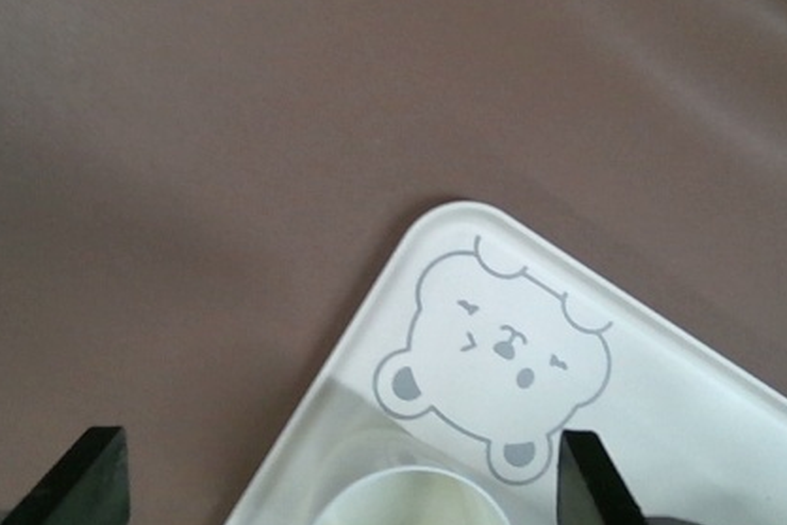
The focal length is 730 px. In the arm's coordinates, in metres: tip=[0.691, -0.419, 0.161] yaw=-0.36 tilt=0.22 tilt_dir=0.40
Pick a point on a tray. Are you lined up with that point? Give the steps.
Tray: pixel (723, 393)
Spot straight below the gripper: (308, 356)
Error right in the picture ≈ 0.198 m
Error up in the picture ≈ -0.026 m
Picture right, in the arm's axes = (cos(yaw), sin(yaw)) = (cos(-0.36), sin(-0.36)) = (0.936, -0.352)
Picture up, in the arm's axes = (-sin(yaw), cos(yaw)) = (0.352, 0.936)
Move = error right · picture right + error up · picture up = 0.198 · (0.936, -0.352) + (-0.026) · (0.352, 0.936) = (0.176, -0.094) m
New position = tip + move = (0.691, -0.419) + (0.176, -0.094) = (0.867, -0.513) m
Distance to move = √(0.176² + (-0.094)²) = 0.200 m
Lined up (within 0.02 m)? 0.200 ≥ 0.02, so no
